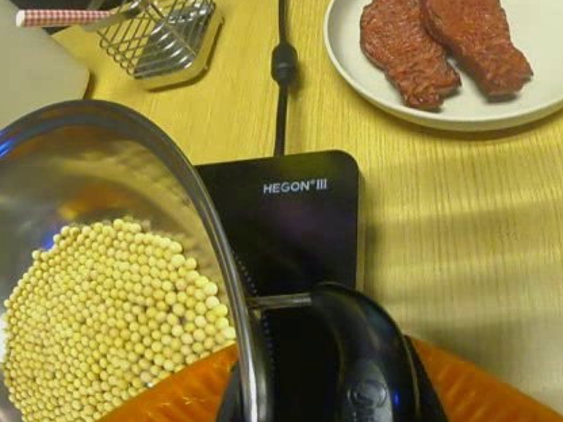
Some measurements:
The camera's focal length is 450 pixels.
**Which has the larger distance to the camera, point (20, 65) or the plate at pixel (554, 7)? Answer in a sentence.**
When point (20, 65) and the plate at pixel (554, 7) are compared by camera distance, the farther is point (20, 65).

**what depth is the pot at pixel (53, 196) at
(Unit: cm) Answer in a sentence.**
The distance between the lens and the pot at pixel (53, 196) is 22.5cm.

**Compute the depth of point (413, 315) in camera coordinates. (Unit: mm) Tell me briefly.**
In this image, the depth of point (413, 315) is roughly 213mm.

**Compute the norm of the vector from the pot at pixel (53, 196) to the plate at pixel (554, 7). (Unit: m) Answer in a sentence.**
Measured in 3D, the distance from the pot at pixel (53, 196) to the plate at pixel (554, 7) is 0.365m.

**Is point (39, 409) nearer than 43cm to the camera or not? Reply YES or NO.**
YES

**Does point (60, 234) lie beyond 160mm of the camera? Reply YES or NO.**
YES

